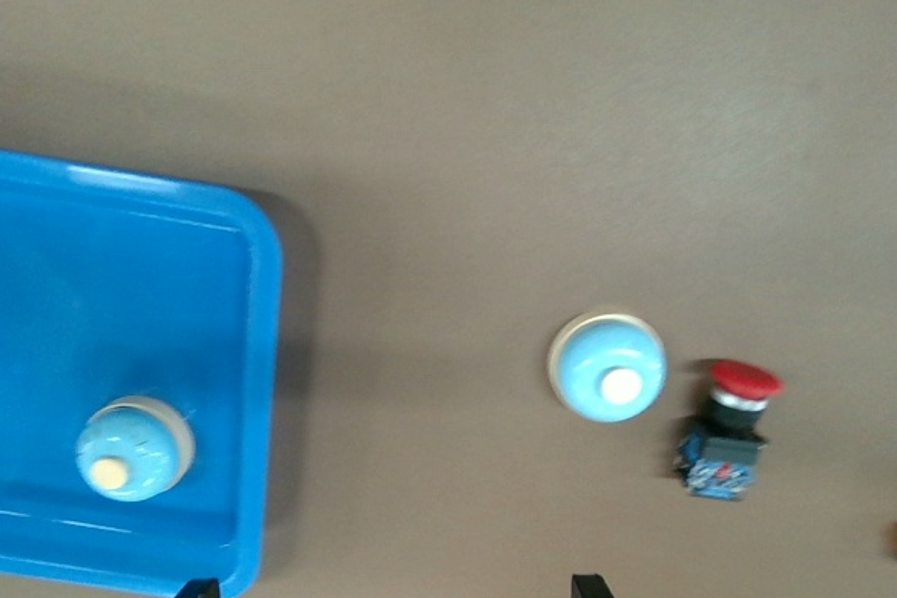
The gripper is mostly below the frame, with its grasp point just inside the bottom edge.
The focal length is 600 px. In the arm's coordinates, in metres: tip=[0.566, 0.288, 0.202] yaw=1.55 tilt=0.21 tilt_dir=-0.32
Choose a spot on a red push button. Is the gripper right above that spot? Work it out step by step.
Red push button: at (732, 430)
Going straight down, the gripper lands at: (435, 364)
Offset right in the image ≈ 0.173 m
Offset up in the image ≈ -0.032 m
Image right, in the arm's axes = (cos(yaw), sin(yaw)) = (cos(1.55), sin(1.55)) = (0.021, 1.000)
Image up, in the arm's axes = (-sin(yaw), cos(yaw)) = (-1.000, 0.021)
Move = offset right × image right + offset up × image up = 0.173 × (0.021, 1.000) + (-0.032) × (-1.000, 0.021) = (0.036, 0.172) m
Goal = tip + move = (0.566, 0.288) + (0.036, 0.172) = (0.602, 0.460) m
Distance to move = √(0.036² + 0.172²) = 0.176 m
Lined up (within 0.02 m)? 0.176 ≥ 0.02, so no
